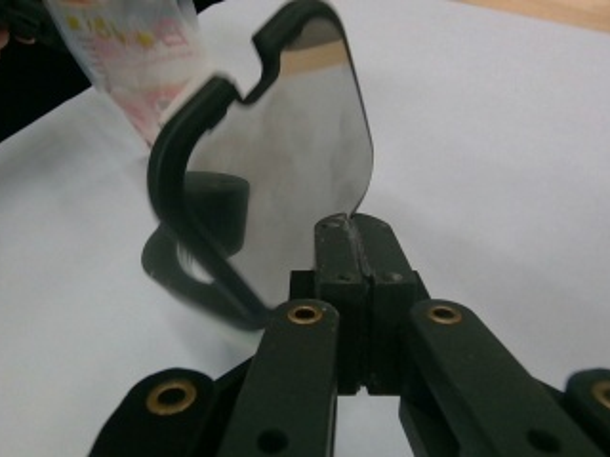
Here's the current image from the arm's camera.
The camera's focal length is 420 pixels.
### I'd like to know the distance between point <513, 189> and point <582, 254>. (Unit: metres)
Roughly 0.053 metres.

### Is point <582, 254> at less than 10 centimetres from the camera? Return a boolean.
False

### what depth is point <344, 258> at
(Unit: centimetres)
Around 9.2 centimetres.

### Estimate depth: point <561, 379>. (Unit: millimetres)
Its depth is about 176 millimetres.

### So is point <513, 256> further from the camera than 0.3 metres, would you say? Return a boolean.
False

